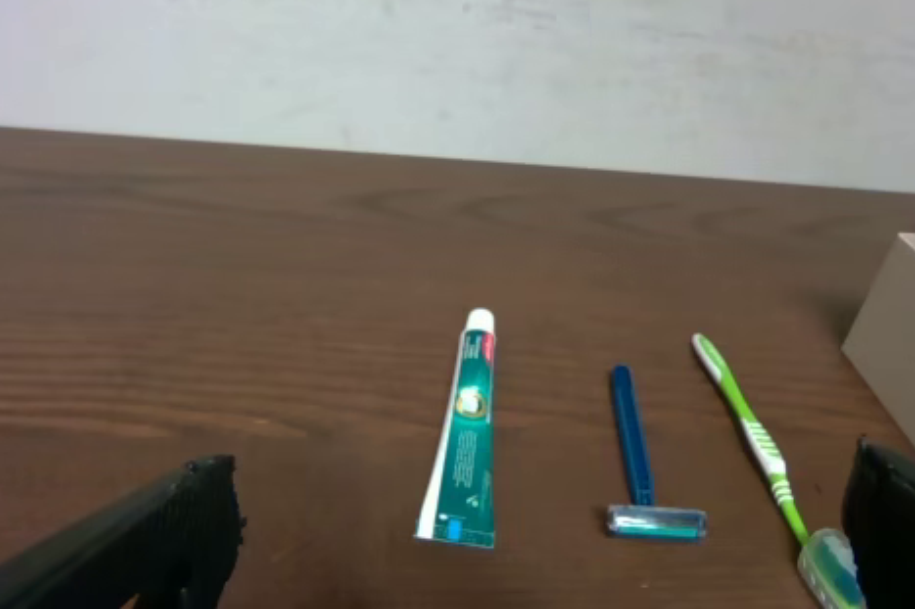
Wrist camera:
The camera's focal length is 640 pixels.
How far up or down in the gripper frame must the TCP shift to be aligned with the green toothbrush near (827,562) (metres)? Answer: down: 0.159
How far must I push the gripper forward so the fingertips line up with the green toothbrush near (827,562) (metres)? Digits only. Answer: 0.111
Identify whether the green toothbrush near (827,562) is left or right of the gripper in the image. Answer: right
